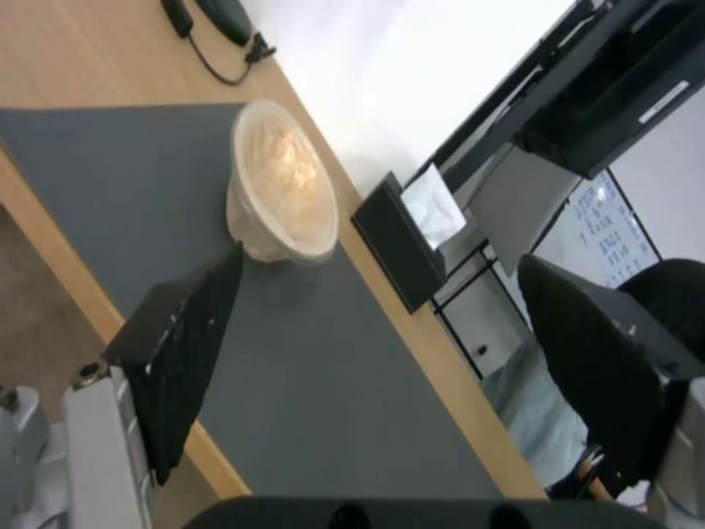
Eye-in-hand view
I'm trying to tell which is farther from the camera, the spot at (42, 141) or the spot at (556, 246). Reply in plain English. Depth comparison of the spot at (42, 141) and the spot at (556, 246): the farther is the spot at (556, 246).
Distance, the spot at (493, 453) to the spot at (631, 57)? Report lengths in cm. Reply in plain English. The distance separating the spot at (493, 453) and the spot at (631, 57) is roughly 71.0 cm.
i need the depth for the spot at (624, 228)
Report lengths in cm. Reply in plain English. The distance from the camera to the spot at (624, 228) is 241.9 cm.
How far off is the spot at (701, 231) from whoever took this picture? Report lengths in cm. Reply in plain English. The distance between the lens and the spot at (701, 231) is 242.7 cm.
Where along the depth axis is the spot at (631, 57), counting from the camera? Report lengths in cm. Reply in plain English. The spot at (631, 57) appears at a camera distance of 77.2 cm.
